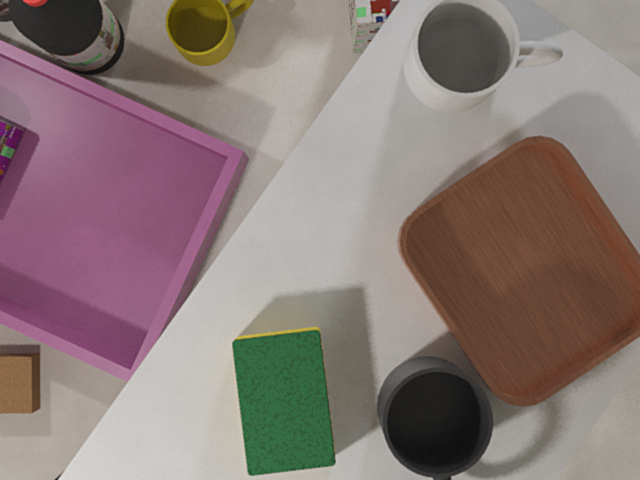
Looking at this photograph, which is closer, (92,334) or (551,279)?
(551,279)

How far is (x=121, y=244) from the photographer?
1.547 meters

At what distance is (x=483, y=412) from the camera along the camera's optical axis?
86.2 cm

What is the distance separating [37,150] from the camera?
5.079ft

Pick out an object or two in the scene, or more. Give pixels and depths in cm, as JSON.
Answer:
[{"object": "tray", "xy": [526, 270], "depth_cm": 91.8}]

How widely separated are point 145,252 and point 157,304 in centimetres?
6.7

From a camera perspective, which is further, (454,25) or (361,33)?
(361,33)

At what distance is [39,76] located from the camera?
154.8cm

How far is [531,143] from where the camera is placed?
0.897 m

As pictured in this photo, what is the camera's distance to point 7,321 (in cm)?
143.0

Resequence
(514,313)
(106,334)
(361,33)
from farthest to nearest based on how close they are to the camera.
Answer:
(106,334)
(361,33)
(514,313)

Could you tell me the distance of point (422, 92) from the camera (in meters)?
0.882

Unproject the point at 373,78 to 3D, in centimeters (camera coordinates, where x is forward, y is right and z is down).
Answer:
(92.2, 4.0, -12.1)

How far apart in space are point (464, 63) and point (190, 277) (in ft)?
2.131

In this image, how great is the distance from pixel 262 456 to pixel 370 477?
0.091 m

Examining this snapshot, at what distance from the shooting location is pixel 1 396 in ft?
4.934

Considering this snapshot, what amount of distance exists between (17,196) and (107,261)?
0.140m

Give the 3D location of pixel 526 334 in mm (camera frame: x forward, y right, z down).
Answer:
(917, 154, 70)
